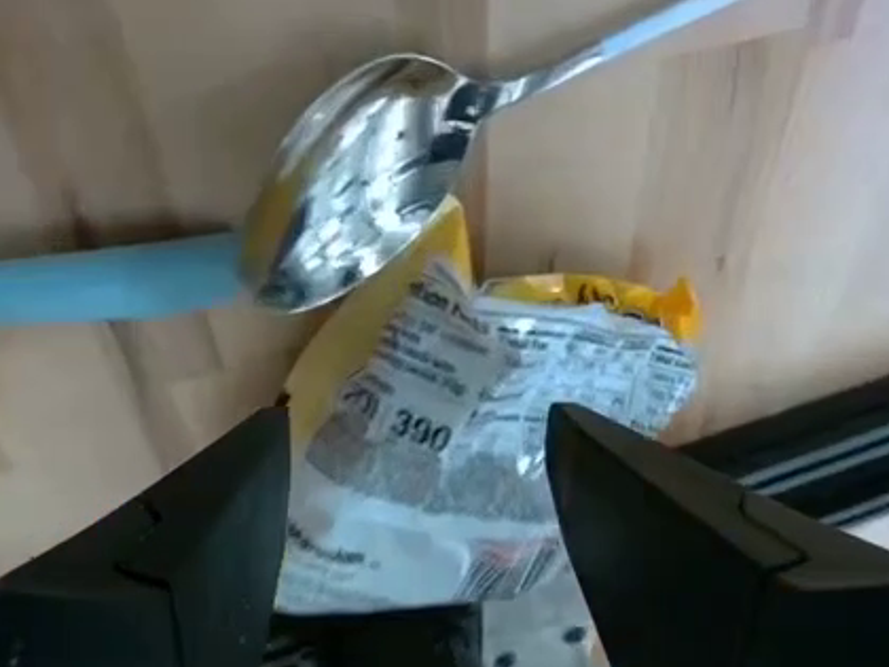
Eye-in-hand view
After mirroring the image left-to-right, on which side of the gripper, left or right, would the blue handle sit?
Answer: right
With the picture turned half a revolution, where would the gripper lie relative to the blue handle, left or right?
Answer: left
